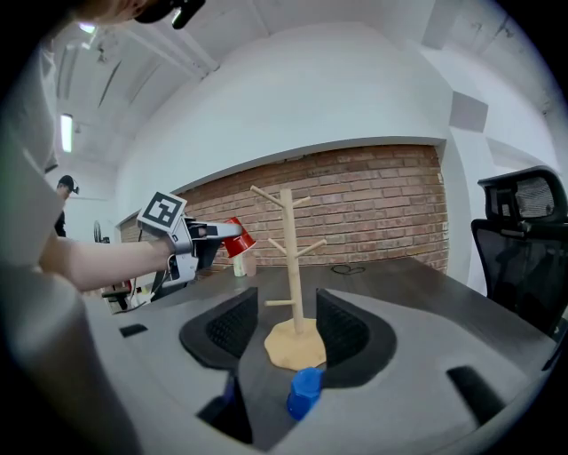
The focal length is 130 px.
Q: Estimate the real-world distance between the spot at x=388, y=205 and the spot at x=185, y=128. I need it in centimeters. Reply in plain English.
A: The distance of the spot at x=388, y=205 from the spot at x=185, y=128 is about 180.7 centimeters.
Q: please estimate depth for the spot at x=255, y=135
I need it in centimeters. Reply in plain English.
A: From the lens, the spot at x=255, y=135 is about 73.8 centimeters away.
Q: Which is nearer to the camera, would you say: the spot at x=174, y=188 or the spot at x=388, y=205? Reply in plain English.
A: The nearer to the camera, of the spot at x=174, y=188 and the spot at x=388, y=205, is the spot at x=388, y=205.
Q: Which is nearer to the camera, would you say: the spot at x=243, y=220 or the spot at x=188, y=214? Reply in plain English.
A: Of the spot at x=188, y=214 and the spot at x=243, y=220, the one nearer the lens is the spot at x=243, y=220.
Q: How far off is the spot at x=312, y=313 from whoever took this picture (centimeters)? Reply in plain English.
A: Measured from the camera, the spot at x=312, y=313 is 35.4 centimeters away.
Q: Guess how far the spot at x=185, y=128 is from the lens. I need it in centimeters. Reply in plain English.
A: From the viewpoint of this photo, the spot at x=185, y=128 is 96.9 centimeters away.
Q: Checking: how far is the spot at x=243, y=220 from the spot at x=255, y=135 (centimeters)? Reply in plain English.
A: The 3D distance between the spot at x=243, y=220 and the spot at x=255, y=135 comes to 57.5 centimeters.
